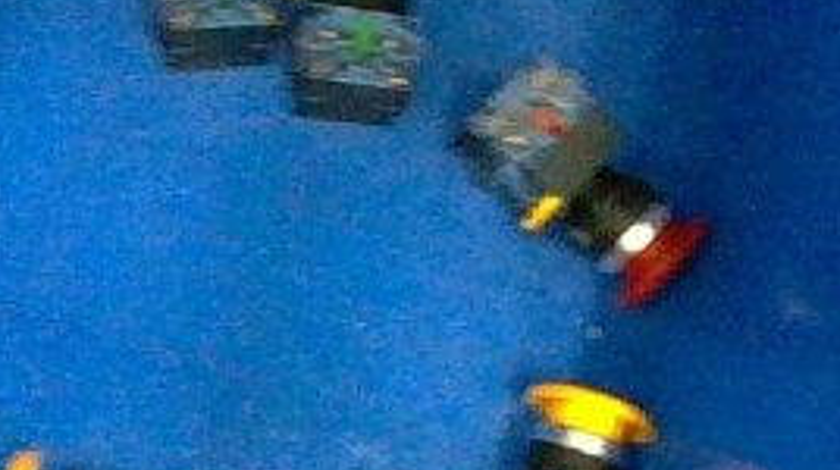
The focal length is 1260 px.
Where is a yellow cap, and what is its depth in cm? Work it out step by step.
Pixel: (587, 412)
Opposite edges: (527, 394), (657, 432)
Size in pixels = √((657 − 527)² + (432 − 394)²) = 135 px
True size ≈ 3.9 cm
Depth = focal length × true size ÷ size in pixels = 1260 × 3.9 ÷ 135 = 36.4 cm
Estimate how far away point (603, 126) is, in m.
0.383
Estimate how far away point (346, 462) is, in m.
0.347
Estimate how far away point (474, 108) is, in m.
0.394
